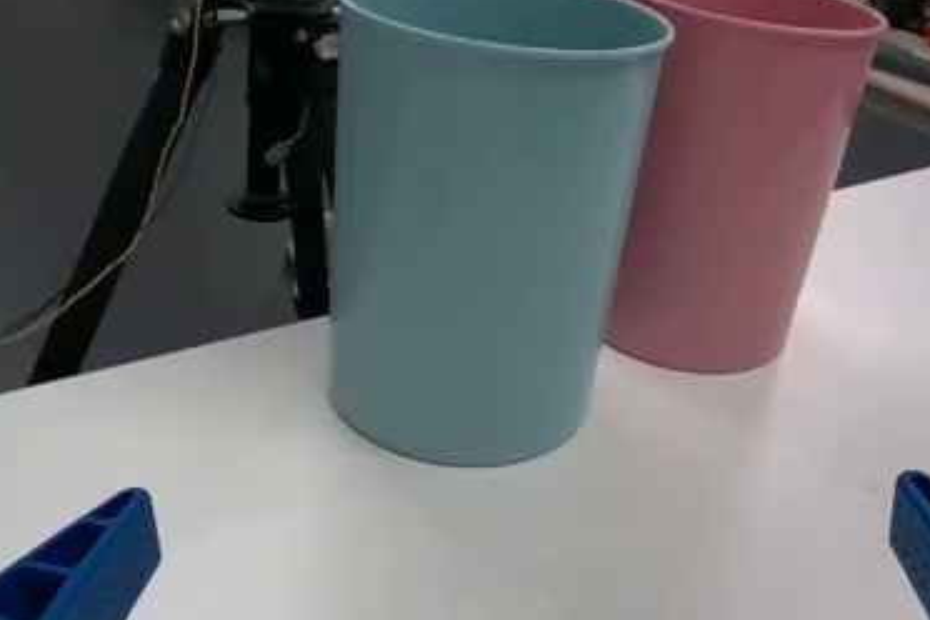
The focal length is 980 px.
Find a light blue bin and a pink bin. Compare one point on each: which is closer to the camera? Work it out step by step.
Light blue bin: at (483, 216), depth ≈ 44.1 cm
Pink bin: at (743, 166), depth ≈ 55.5 cm
Compare the depths: 44.1 < 55.5
Answer: light blue bin
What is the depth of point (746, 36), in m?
0.52
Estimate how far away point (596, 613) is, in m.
0.42
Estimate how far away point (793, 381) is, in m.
0.62
